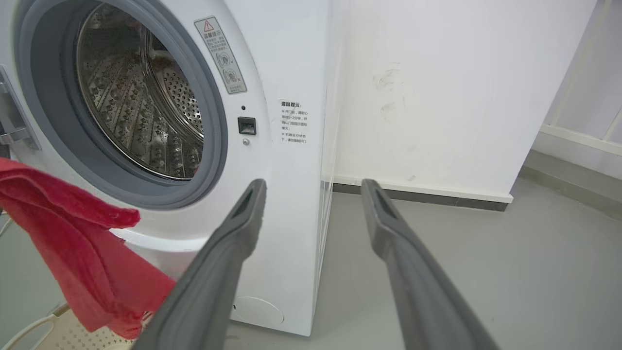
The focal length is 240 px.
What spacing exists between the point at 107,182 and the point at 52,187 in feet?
0.797

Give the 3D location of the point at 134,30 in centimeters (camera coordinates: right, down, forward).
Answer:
(-43.6, -35.3, 57.7)

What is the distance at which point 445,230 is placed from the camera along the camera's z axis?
2.754 ft

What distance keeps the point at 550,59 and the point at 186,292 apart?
1.035m

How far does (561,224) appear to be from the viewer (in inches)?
34.26

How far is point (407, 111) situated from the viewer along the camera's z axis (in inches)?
32.33

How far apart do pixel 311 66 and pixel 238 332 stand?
22.74 inches

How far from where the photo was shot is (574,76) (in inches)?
40.94

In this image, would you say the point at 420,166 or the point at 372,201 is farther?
the point at 420,166

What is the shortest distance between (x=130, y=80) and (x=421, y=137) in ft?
2.973

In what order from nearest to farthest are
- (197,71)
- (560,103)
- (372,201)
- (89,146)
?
(372,201)
(197,71)
(89,146)
(560,103)

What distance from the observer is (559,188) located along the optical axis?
1079 millimetres

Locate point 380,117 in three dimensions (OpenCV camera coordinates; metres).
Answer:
(0.252, -0.194, 0.851)

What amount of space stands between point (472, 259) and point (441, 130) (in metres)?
0.432

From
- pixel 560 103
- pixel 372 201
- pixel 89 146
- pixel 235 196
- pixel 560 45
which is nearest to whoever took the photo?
pixel 372 201

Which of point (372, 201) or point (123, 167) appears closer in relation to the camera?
point (372, 201)

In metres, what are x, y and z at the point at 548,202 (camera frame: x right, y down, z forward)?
(1.034, 0.131, 0.990)

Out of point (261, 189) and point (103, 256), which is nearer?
point (261, 189)

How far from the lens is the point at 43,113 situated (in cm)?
36.2

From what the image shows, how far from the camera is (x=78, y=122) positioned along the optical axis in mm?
421

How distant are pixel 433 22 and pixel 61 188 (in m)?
0.887

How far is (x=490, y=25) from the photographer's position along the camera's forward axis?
663mm

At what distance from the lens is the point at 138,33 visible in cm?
59.1
